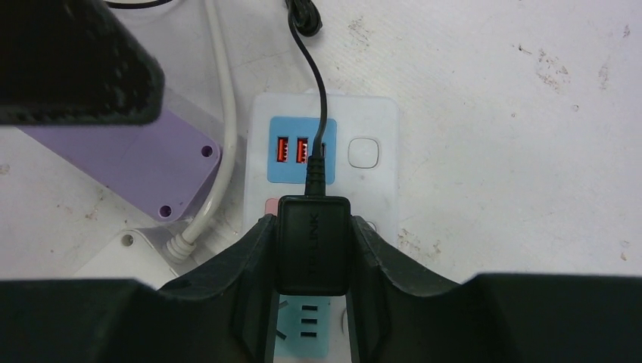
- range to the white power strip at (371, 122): 17 cm
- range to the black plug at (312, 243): 12 cm
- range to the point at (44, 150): 20 cm
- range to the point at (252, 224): 17 cm
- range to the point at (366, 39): 20 cm
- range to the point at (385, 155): 17 cm
